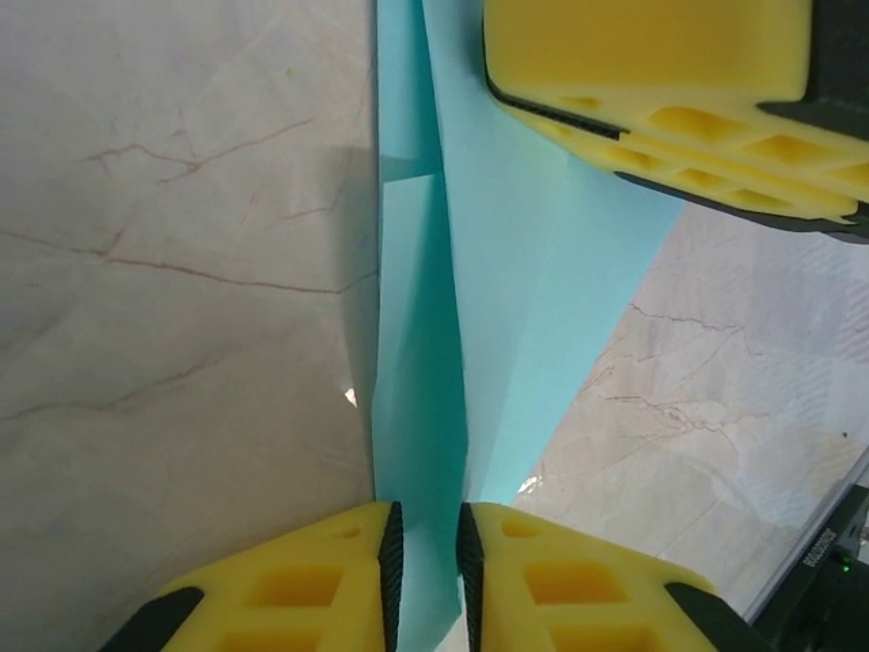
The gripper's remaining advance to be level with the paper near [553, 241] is 3.4 cm.
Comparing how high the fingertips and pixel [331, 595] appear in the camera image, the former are higher.
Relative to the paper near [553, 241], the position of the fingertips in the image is lower.
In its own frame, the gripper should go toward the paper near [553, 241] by 2.4 cm to the right and 4.1 cm up.
